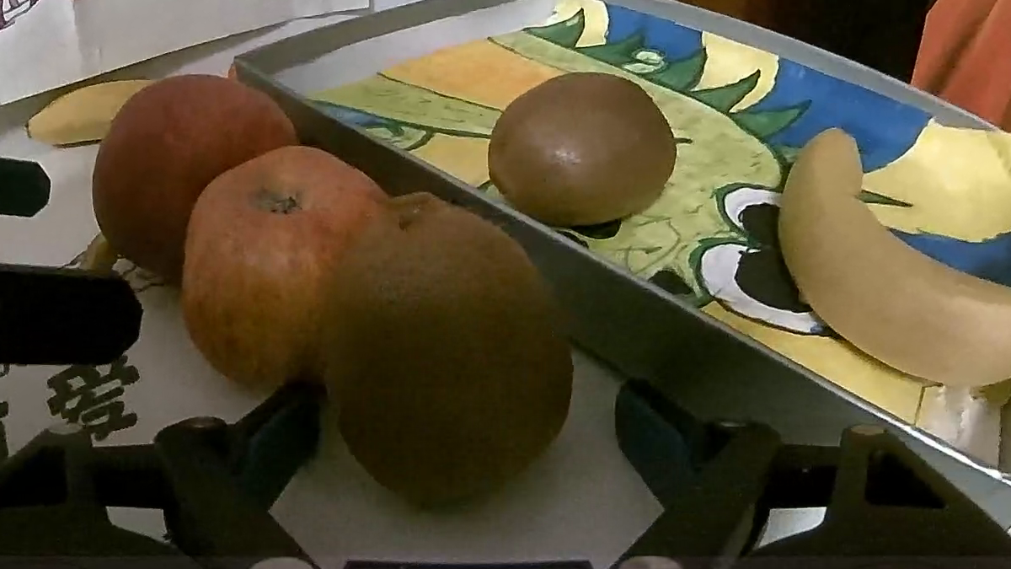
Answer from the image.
If the image were spun a whole turn in its own plane, would the red apple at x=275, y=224 lie to the left or right of the brown kiwi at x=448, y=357?
a) left b) right
a
Which way could the brown kiwi slide in the image and risk hitting the banana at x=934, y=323, left or right?
a) left b) right
b
To back away from the red apple, should the gripper move toward the right or left side of the image?
a) left b) right
b
If this image loads line by line from the bottom up, which of the brown kiwi or the red apple appears on screen first?
a) the red apple b) the brown kiwi
b
